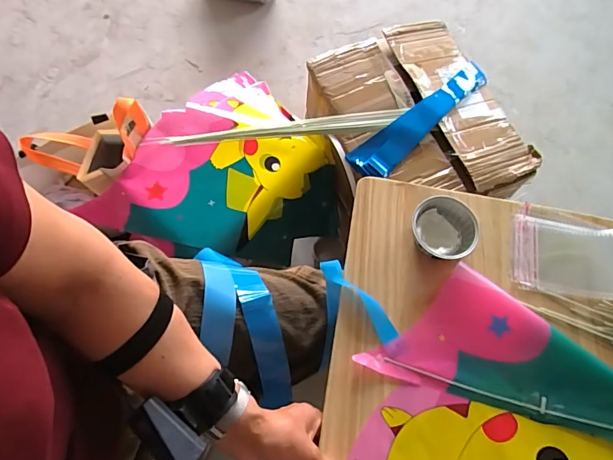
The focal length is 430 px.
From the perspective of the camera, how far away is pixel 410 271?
555mm

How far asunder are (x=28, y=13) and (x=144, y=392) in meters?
1.56

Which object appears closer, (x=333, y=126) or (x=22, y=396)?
(x=22, y=396)

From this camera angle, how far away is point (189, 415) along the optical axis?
38.8cm

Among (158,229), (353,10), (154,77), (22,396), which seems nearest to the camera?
(22,396)

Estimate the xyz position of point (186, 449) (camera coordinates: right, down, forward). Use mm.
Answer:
(-104, 189, 369)

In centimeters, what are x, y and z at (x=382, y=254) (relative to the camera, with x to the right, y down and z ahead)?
(10.0, 3.2, 56.3)

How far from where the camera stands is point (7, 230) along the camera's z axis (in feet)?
0.80

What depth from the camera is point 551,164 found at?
4.330 ft

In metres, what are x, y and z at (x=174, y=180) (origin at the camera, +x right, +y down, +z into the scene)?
(-0.268, -0.101, 0.869)

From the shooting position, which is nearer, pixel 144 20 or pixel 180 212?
pixel 180 212

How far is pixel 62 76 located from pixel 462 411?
1.41 m

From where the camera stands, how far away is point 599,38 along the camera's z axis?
58.07 inches

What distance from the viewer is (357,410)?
497mm

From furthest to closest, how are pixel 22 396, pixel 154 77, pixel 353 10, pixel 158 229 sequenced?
pixel 353 10, pixel 154 77, pixel 158 229, pixel 22 396

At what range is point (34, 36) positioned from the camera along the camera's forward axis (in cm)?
137.7

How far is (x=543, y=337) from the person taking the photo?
510 mm

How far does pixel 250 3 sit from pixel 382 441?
4.603ft

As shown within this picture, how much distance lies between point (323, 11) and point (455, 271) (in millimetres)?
1192

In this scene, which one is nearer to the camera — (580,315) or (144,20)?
(580,315)

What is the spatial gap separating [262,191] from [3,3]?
1.30 metres

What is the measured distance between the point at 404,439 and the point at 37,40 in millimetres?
1563

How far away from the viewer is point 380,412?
0.50 metres
